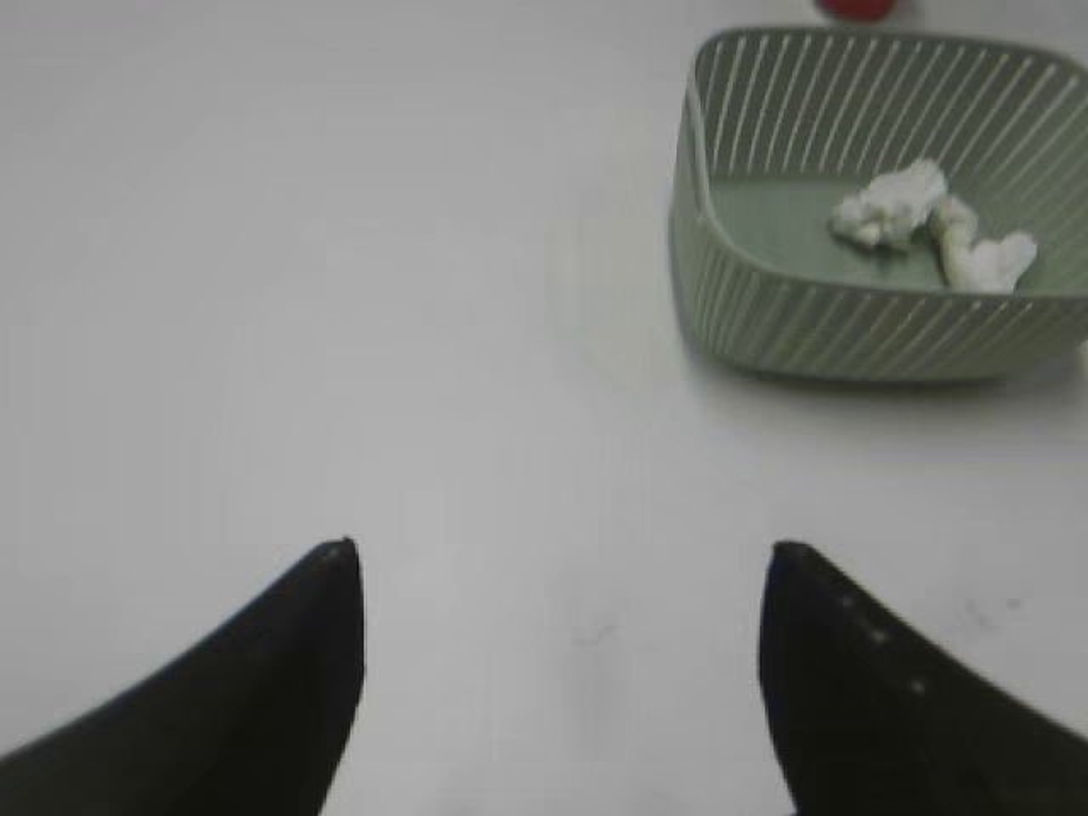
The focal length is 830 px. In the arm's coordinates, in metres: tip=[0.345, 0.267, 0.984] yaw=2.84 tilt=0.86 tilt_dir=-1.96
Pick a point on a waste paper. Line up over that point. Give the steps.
Waste paper: at (956, 228)
Spot straight below the gripper: (494, 754)
Offset right in the picture ~ 0.228 m
Offset up in the picture ~ 0.253 m
Picture right, in the arm's axes = (cos(yaw), sin(yaw)) = (cos(2.84), sin(2.84)) = (-0.955, 0.297)
Picture up, in the arm's axes = (-sin(yaw), cos(yaw)) = (-0.297, -0.955)
Move = offset right * picture right + offset up * picture up = 0.228 * (-0.955, 0.297) + 0.253 * (-0.297, -0.955) = (-0.293, -0.174) m
Target = tip + move = (0.345, 0.267) + (-0.293, -0.174) = (0.052, 0.093) m
Distance to move = sqrt((-0.293)**2 + (-0.174)**2) = 0.341 m
Lined up before moving (within 0.02 m)? 0.341 >= 0.02, so no
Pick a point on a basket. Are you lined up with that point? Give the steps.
Basket: at (850, 325)
Spot straight below the gripper: (494, 754)
Offset right in the picture ~ 0.136 m
Offset up in the picture ~ 0.158 m
Picture right, in the arm's axes = (cos(yaw), sin(yaw)) = (cos(2.84), sin(2.84)) = (-0.955, 0.297)
Picture up, in the arm's axes = (-sin(yaw), cos(yaw)) = (-0.297, -0.955)
Move = offset right * picture right + offset up * picture up = 0.136 * (-0.955, 0.297) + 0.158 * (-0.297, -0.955) = (-0.177, -0.110) m
Target = tip + move = (0.345, 0.267) + (-0.177, -0.110) = (0.168, 0.157) m
Distance to move = sqrt((-0.177)**2 + (-0.110)**2) = 0.208 m
Lined up (within 0.02 m)? 0.208 >= 0.02, so no
